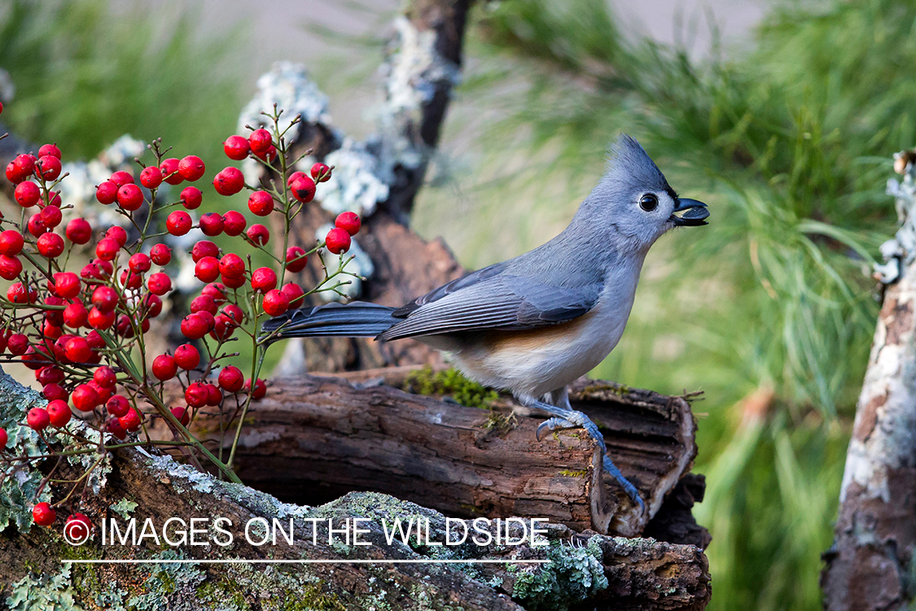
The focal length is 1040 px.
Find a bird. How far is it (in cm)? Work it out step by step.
Pixel: (536, 299)
Opposite edges: (272, 339), (708, 214)
Size in the image = sqrt((708 - 272)**2 + (339 - 214)**2) = 454 px
Physical size ~ 14.5 cm
Distance from the camera = focal length * physical size / size in the image = 1040 * 14.5 / 454 = 33.2 cm
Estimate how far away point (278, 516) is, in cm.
26.0
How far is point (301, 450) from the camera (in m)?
0.337
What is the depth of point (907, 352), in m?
0.337
